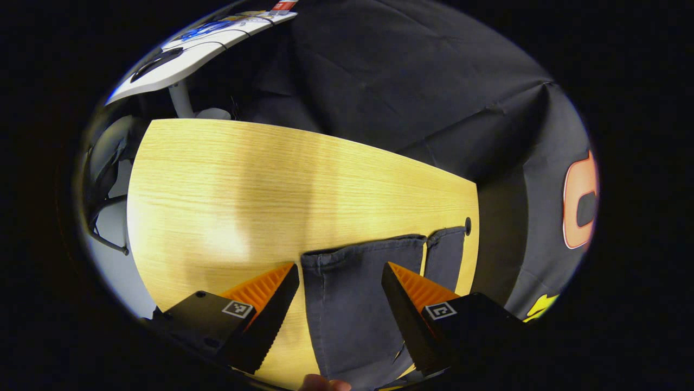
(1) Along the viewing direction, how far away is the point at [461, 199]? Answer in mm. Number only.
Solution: 360
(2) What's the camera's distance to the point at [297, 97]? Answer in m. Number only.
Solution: 0.589
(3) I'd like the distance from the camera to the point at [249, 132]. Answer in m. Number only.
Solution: 0.134
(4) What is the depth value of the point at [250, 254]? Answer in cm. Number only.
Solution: 12.4
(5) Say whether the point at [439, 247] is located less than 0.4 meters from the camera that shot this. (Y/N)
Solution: Y
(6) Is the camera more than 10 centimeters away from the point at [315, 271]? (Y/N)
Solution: Y
